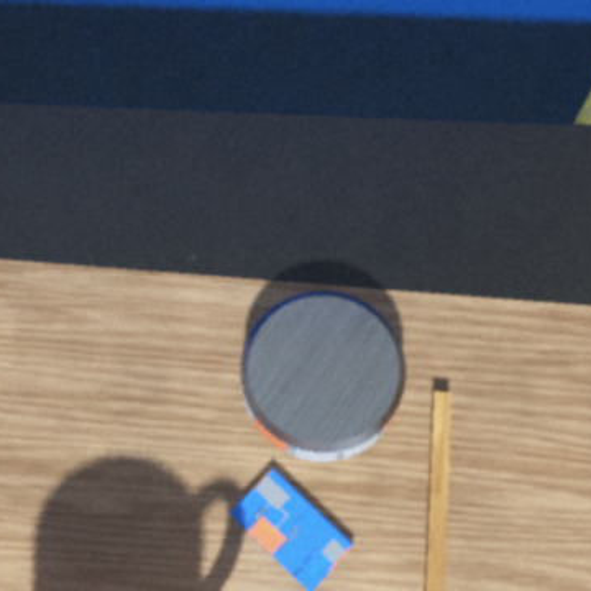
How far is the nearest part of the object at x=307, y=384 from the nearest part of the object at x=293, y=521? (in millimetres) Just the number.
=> 11
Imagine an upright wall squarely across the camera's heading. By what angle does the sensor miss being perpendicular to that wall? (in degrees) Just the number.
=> 18
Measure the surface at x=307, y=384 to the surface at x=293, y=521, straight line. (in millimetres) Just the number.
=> 70
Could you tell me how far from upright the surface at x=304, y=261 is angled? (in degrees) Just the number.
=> 90
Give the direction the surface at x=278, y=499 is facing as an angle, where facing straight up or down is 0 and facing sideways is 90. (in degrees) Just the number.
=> 0
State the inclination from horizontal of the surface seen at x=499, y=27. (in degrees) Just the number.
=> 90
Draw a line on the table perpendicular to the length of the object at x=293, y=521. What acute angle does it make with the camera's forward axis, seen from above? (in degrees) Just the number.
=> 43
